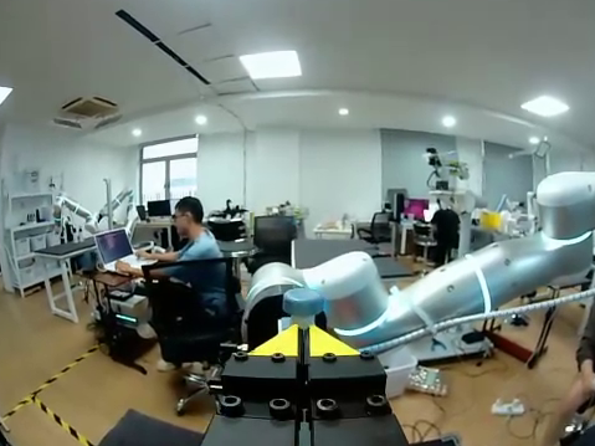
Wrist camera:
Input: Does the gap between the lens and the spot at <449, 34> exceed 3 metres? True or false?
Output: False.
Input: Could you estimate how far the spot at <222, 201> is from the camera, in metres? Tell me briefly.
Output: Roughly 5.08 metres from the viewpoint.
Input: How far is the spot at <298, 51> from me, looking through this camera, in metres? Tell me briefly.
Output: Somewhere near 2.23 metres.
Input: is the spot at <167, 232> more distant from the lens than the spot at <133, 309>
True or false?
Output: True.
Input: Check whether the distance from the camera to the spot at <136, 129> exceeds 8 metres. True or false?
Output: False.
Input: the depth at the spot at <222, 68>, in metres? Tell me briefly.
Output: 2.49 metres, roughly.
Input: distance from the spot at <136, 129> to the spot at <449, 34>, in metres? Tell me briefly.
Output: 4.94 metres or so.
